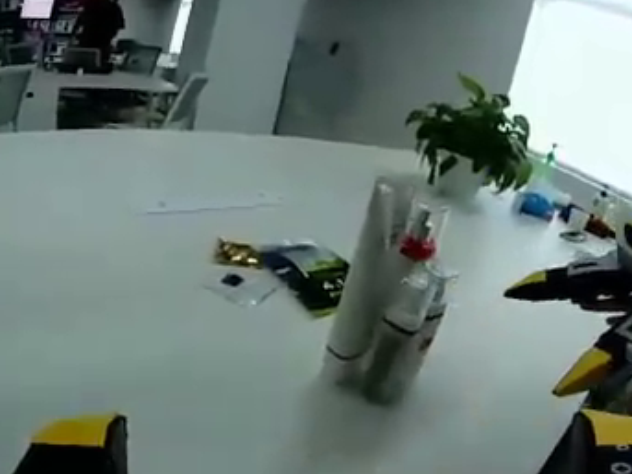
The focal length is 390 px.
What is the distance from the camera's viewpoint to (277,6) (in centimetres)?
273.2

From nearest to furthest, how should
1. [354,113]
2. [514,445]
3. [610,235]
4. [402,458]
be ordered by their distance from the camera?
[402,458]
[514,445]
[610,235]
[354,113]

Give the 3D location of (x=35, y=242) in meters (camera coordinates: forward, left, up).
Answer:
(0.410, 0.366, -0.006)

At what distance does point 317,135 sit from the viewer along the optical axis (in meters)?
3.77

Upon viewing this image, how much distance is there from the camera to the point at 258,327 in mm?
381

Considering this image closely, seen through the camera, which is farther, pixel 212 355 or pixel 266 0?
pixel 266 0

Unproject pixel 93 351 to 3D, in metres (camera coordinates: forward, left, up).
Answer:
(0.291, 0.198, -0.098)

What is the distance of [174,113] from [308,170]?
1.20 meters

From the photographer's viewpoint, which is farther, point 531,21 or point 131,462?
point 531,21

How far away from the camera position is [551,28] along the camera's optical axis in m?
2.00

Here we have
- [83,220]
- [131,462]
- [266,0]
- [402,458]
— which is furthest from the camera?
[266,0]

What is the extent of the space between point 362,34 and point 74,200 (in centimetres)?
333.2

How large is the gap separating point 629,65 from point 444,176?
1.85m

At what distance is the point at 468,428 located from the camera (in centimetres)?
29.9

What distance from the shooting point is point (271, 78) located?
3.05m

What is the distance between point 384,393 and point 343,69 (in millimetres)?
3566

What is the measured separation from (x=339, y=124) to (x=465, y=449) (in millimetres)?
3473

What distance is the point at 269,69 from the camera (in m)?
3.00

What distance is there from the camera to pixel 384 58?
10.035 ft

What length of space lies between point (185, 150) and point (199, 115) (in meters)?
2.15

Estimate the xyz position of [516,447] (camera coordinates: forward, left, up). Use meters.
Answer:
(0.281, -0.177, -0.191)

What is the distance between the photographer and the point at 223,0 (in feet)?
8.15

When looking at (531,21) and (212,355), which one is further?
(531,21)
